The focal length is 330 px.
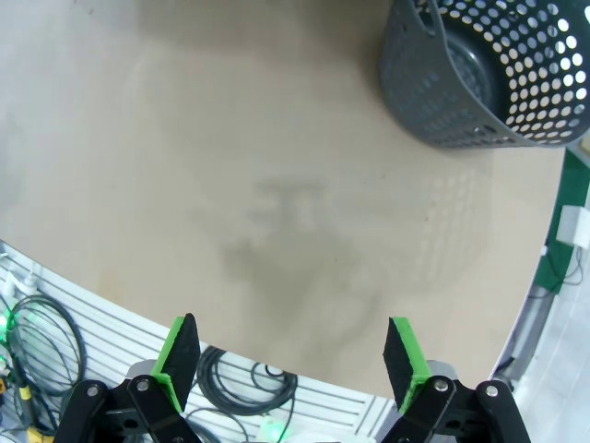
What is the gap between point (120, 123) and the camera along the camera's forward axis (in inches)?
15.75

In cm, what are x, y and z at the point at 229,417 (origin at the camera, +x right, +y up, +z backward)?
(-13.6, -38.2, -59.7)

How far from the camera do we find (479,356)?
441 millimetres

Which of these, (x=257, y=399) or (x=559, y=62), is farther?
(x=257, y=399)

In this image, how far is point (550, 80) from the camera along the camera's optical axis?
0.300 meters

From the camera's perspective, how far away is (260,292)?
42.1cm

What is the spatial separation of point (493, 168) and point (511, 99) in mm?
105

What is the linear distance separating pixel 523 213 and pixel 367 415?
0.510m

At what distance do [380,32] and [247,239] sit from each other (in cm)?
33.8

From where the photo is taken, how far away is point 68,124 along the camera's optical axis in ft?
1.302

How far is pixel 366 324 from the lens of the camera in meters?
0.429

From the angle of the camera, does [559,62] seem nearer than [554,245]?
Yes

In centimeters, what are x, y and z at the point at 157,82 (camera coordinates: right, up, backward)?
(-18.8, 19.9, -39.8)

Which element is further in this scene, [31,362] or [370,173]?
[31,362]

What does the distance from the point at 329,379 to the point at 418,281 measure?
183mm

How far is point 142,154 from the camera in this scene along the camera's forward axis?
1.326 ft

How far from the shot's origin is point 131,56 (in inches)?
15.49

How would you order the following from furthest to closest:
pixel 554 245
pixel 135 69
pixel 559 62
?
pixel 554 245, pixel 135 69, pixel 559 62

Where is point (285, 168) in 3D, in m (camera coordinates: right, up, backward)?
(-0.013, 0.075, -0.411)

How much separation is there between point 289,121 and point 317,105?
1.62 inches

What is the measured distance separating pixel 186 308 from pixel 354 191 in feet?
0.876

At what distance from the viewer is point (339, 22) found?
40.0 cm

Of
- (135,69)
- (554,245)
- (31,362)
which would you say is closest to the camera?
(135,69)
